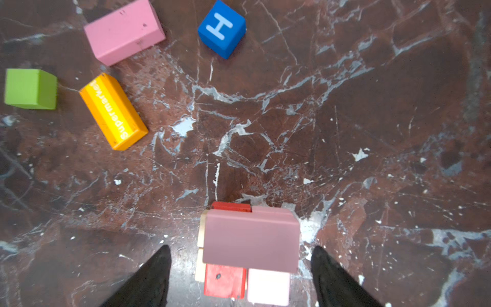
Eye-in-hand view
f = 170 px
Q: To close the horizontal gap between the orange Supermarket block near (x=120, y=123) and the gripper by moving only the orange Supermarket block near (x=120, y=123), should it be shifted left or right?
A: Right
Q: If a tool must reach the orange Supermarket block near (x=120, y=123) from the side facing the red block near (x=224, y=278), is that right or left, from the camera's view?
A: Right
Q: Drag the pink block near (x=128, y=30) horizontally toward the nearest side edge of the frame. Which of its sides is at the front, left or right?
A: Left
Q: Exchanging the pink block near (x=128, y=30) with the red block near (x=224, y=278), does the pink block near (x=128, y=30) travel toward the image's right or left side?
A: Right
